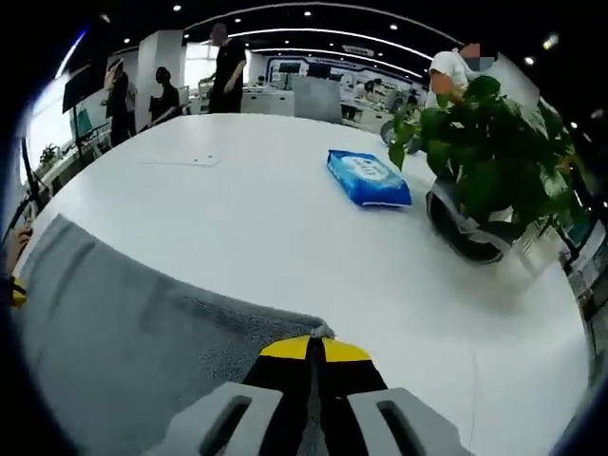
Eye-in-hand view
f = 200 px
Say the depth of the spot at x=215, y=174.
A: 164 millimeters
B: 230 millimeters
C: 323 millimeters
C
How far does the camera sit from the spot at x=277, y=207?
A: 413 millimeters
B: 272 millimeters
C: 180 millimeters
B
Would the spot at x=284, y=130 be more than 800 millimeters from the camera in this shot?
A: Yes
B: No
B
